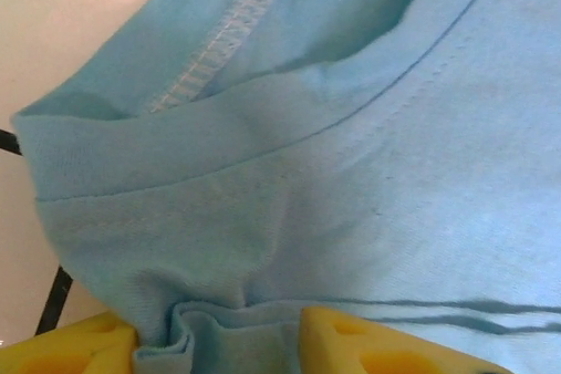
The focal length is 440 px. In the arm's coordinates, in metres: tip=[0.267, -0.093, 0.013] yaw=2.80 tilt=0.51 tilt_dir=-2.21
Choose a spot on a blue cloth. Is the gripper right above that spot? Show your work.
Blue cloth: at (328, 120)
Going straight down, the gripper lands at: (225, 326)
Error right in the image ≈ 0.023 m
Error up in the image ≈ 0.045 m
Image right, in the arm's axes = (cos(yaw), sin(yaw)) = (cos(2.80), sin(2.80)) = (-0.942, 0.335)
Image up, in the arm's axes = (-sin(yaw), cos(yaw)) = (-0.335, -0.942)
Move = error right × image right + error up × image up = 0.023 × (-0.942, 0.335) + 0.045 × (-0.335, -0.942) = (-0.037, -0.035) m
New position = tip + move = (0.267, -0.093) + (-0.037, -0.035) = (0.230, -0.128) m
Distance to move = √((-0.037)² + (-0.035)²) = 0.051 m
Lined up (within 0.02 m)? 0.051 ≥ 0.02, so no
